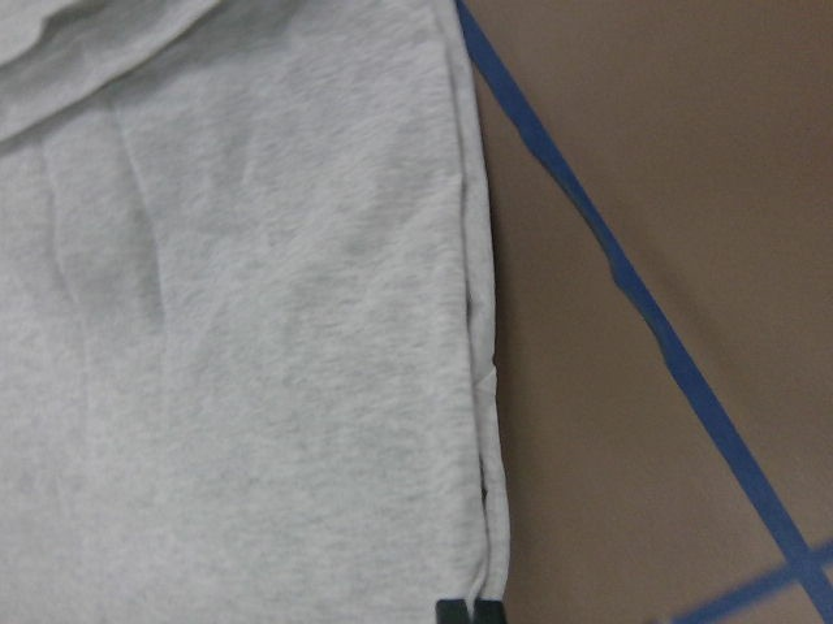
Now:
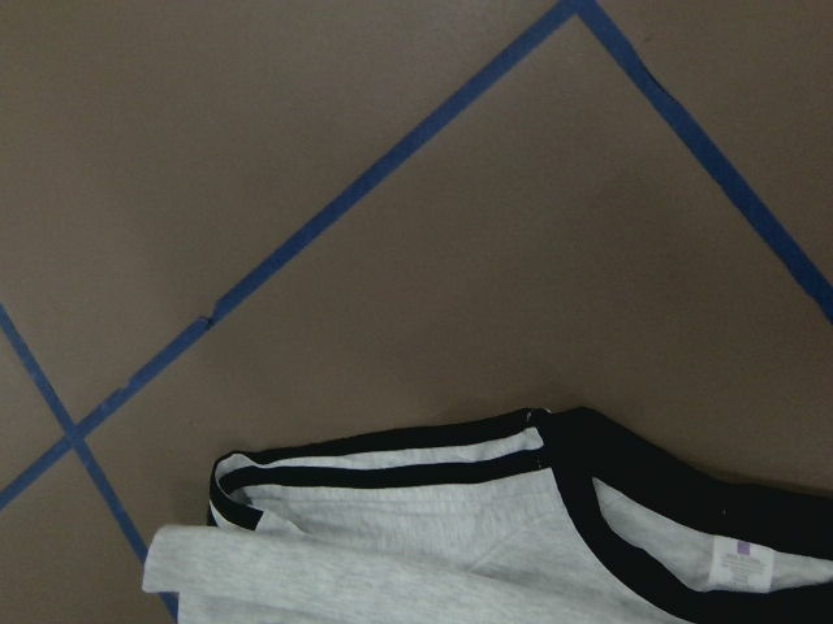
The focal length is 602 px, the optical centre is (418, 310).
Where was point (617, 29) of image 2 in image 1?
out of view
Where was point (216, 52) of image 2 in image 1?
out of view
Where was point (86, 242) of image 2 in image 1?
out of view
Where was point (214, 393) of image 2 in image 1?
out of view
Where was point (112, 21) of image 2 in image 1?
out of view
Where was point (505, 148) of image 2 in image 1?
out of view
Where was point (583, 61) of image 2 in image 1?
out of view
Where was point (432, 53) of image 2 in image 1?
out of view
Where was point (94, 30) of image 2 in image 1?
out of view
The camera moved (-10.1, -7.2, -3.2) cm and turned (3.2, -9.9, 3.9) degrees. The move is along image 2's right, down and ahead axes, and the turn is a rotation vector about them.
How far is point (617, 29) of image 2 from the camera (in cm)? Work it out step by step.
Same point in image 1: out of view, so can't triangulate
Depth ≈ 28.7 cm
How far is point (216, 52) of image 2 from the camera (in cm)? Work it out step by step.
Same point in image 1: out of view, so can't triangulate
Depth ≈ 34.9 cm
